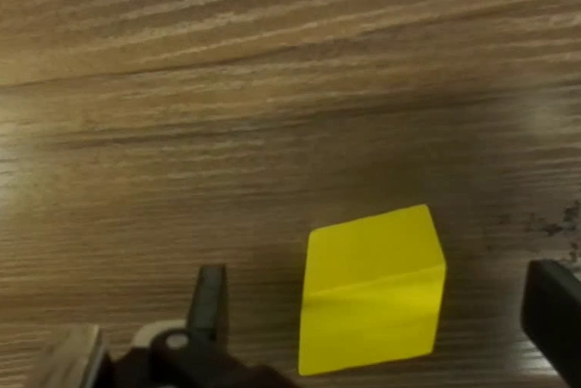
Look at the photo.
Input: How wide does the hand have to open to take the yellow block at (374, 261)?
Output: 47 millimeters.
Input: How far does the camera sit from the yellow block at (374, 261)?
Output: 190 millimeters.
